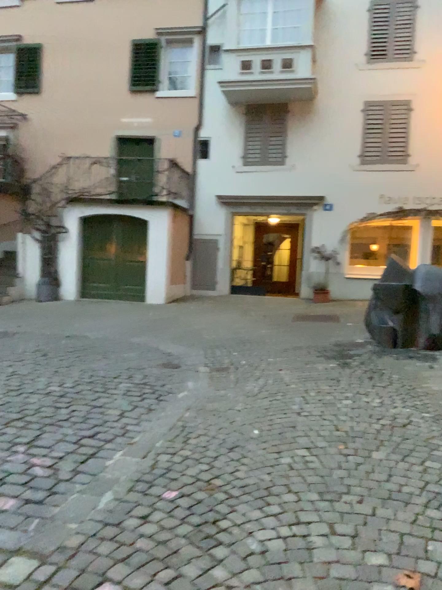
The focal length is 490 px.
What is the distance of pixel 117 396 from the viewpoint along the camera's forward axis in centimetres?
440

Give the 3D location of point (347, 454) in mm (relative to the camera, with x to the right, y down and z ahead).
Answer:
(830, 1076, 3201)

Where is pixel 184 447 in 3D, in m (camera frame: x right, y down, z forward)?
(-0.24, 1.07, 3.31)

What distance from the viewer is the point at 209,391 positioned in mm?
4652

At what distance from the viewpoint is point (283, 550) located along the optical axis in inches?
84.1

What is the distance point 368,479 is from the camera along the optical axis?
9.32 feet

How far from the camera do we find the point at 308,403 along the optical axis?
428 centimetres

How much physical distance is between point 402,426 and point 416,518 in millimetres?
1364

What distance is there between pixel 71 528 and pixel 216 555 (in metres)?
0.72

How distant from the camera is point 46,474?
2.85 metres

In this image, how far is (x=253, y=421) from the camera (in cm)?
383

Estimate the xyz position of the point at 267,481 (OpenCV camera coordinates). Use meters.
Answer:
(0.27, 1.10, 2.81)

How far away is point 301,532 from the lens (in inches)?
89.8

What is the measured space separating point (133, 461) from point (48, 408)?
125 centimetres

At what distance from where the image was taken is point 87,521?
93.7 inches
